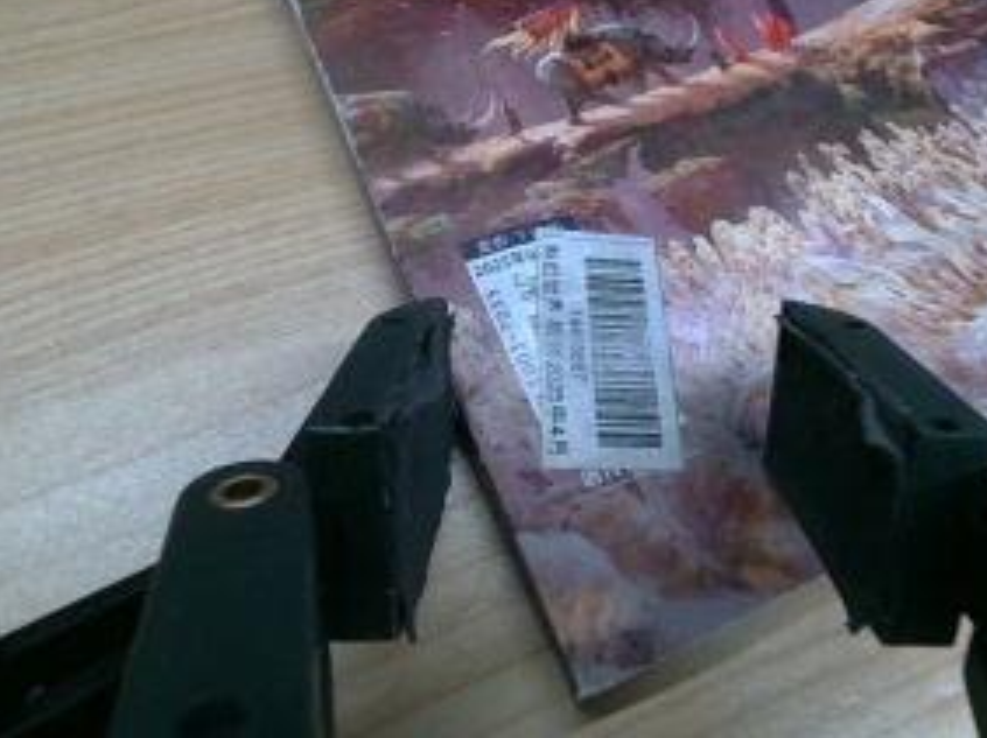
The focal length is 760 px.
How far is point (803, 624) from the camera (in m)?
0.103
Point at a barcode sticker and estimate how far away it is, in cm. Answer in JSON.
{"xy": [603, 341], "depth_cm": 10.2}
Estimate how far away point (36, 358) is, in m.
0.104
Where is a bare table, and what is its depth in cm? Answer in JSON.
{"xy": [61, 162], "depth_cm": 12.0}
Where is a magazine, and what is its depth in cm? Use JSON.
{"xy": [852, 162], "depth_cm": 13.5}
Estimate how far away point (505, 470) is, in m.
0.102
